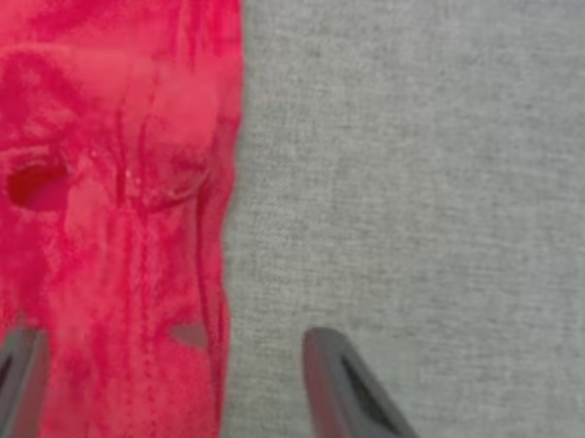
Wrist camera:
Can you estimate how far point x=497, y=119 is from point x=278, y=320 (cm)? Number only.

7.8

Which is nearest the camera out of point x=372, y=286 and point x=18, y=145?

point x=18, y=145

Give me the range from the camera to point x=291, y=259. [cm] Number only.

15.7

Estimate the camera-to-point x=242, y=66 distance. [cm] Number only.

16.7

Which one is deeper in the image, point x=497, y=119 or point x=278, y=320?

point x=497, y=119

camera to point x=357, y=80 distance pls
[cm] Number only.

17.6

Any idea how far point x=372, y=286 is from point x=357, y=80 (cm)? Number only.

5.4

